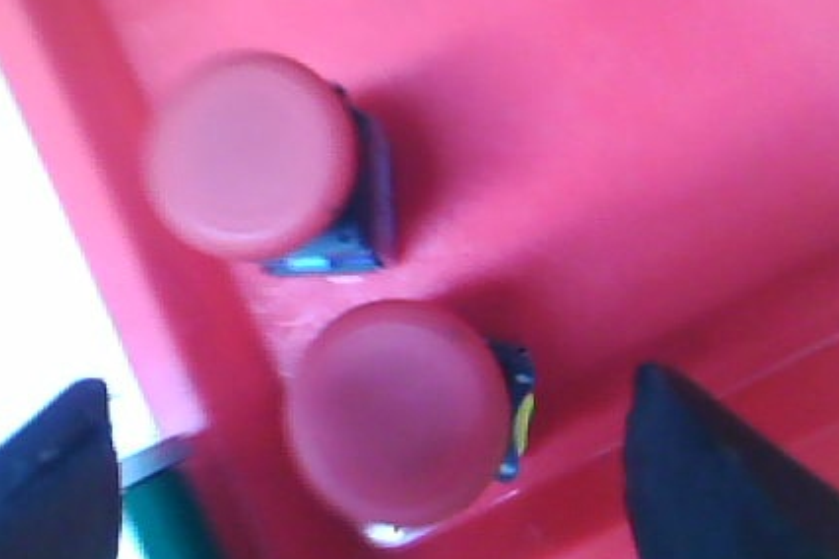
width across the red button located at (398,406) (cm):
3.8
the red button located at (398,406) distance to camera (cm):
16.2
